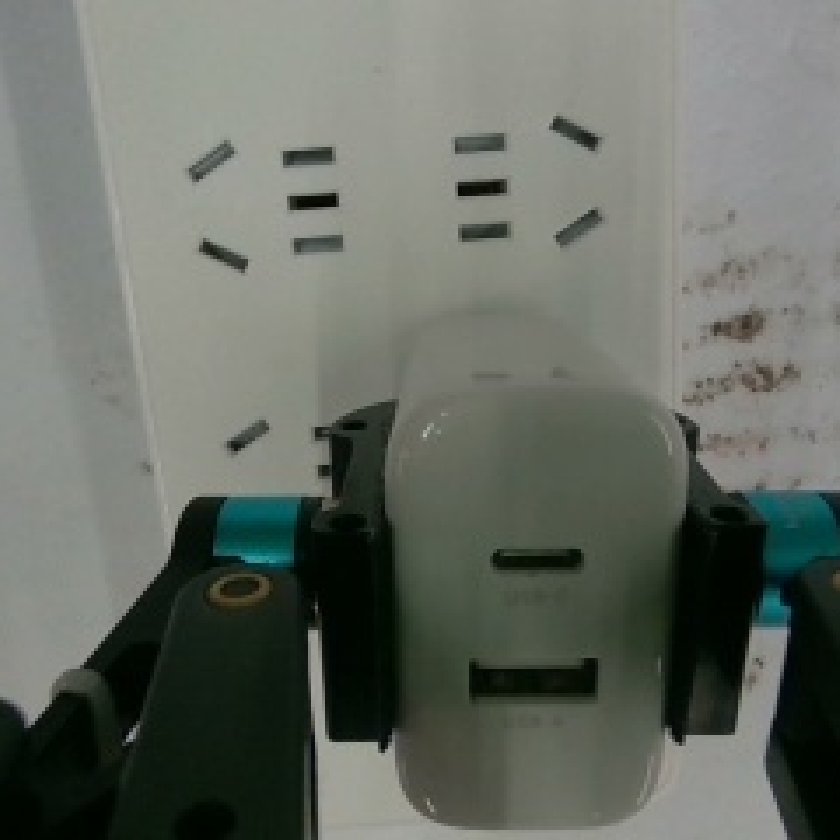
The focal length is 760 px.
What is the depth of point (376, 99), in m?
0.110
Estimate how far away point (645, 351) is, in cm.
12.1
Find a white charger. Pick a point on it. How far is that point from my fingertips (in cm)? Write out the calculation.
Where the fingertips would meet: at (485, 463), depth ≈ 11.2 cm
White charger: at (537, 460), depth ≈ 7.6 cm
Forward = object depth - fingertip depth = 7.6 - 11.2 = -3.6 cm
Right of the fingertips ≈ 0.2 cm
Down from the fingertips ≈ -0.2 cm
Straight-line distance = √(forward² + right² + down²) = √((-3.6)² + 0.2² + (-0.2)²) = 3.6 cm
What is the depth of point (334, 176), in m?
0.113
